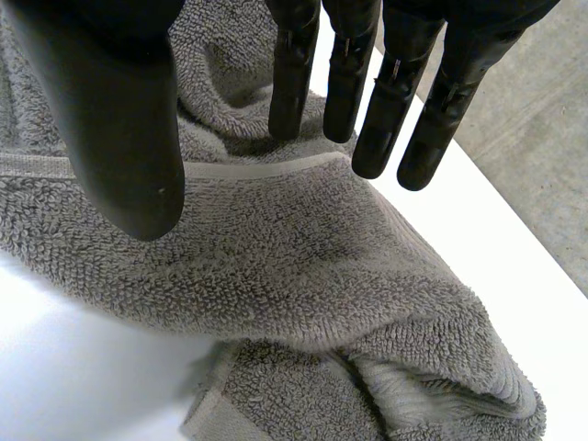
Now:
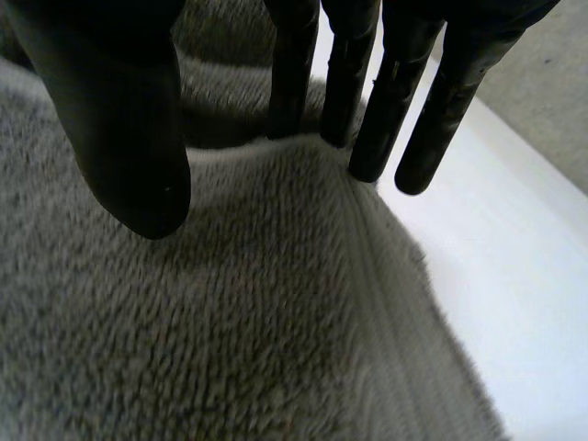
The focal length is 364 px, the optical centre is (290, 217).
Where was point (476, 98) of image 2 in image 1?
hidden
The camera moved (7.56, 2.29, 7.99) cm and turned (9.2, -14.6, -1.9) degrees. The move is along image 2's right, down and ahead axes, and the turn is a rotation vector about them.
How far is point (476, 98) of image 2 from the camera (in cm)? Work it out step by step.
In image 1: hidden, so can't triangulate
Depth by eye: about 62.5 cm
